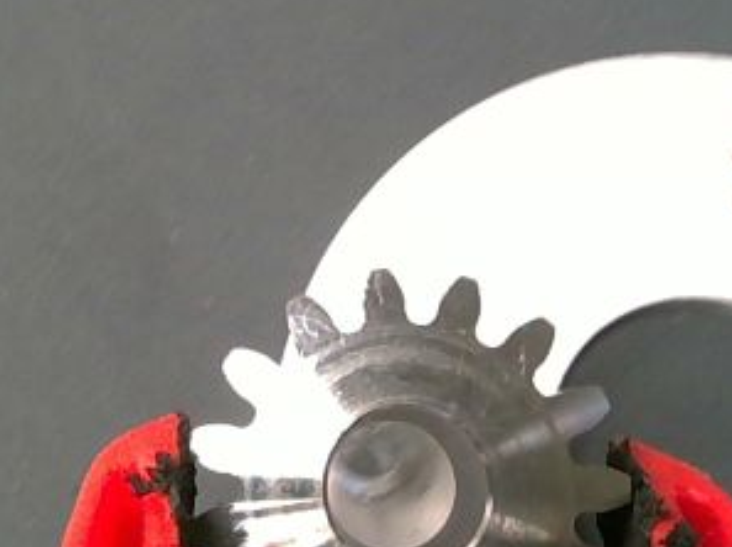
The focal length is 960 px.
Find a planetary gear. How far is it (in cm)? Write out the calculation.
Pixel: (417, 494)
Edge pixels: (240, 498), (627, 498)
Span in the image = 627 - 240 = 387 px
Physical span: about 3.5 cm
Distance from the camera = focal length * physical span / span in the image = 960 * 3.5 / 387 = 8.7 cm
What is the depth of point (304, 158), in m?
0.17
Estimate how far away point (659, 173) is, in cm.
15.6
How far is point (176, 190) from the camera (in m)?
0.17
